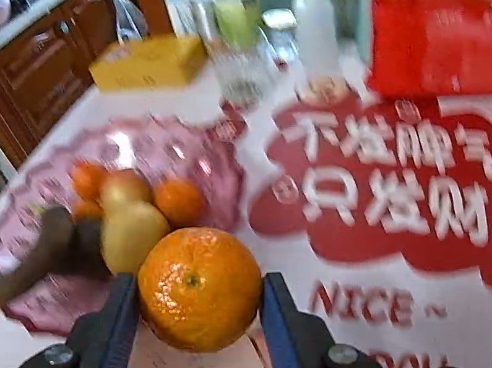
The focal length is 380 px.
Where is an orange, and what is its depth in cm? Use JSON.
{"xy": [198, 278], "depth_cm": 10.3}
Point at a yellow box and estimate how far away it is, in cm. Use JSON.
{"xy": [168, 60], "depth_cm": 57.7}
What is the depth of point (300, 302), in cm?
31.2
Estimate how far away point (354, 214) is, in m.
0.360
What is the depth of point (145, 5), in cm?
69.4
